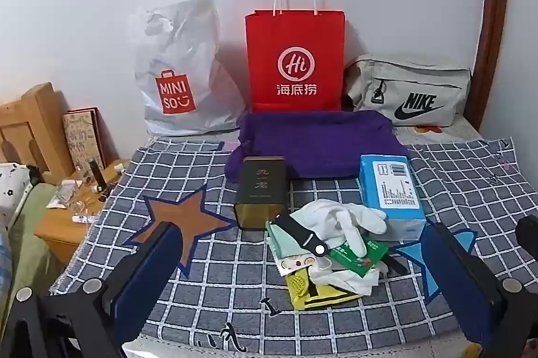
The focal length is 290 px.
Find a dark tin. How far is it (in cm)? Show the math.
Position in the image: (261, 197)
Endpoints: (236, 193), (289, 193)
Size in the image = 289 - 236 = 53 px
True size ≈ 8.0 cm
Depth = focal length × true size / size in the image = 290 × 8.0 / 53 = 43.8 cm
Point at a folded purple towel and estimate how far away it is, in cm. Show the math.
Position in the image: (317, 143)
Endpoints: (236, 147), (398, 141)
Size in the image = √((398 - 236)² + (147 - 141)²) = 162 px
True size ≈ 34.9 cm
Depth = focal length × true size / size in the image = 290 × 34.9 / 162 = 62.5 cm
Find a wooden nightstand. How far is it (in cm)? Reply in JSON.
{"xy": [70, 225], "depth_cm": 58.7}
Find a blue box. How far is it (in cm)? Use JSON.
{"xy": [393, 192], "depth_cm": 43.2}
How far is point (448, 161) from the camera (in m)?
0.603
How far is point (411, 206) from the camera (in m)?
0.408
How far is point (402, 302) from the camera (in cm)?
32.8
